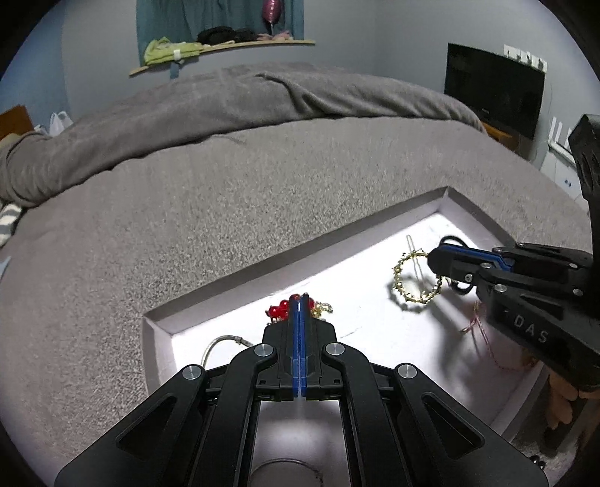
What distance separates the surface at [296, 94] from the surface at [132, 92]? A rough figure will do. It's about 1.79 m.
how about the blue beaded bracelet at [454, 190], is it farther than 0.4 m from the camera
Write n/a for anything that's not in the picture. n/a
closer to camera: the shallow white tray at [484, 220] or the surface at [357, 195]? Write n/a for anything that's not in the picture. the shallow white tray at [484, 220]
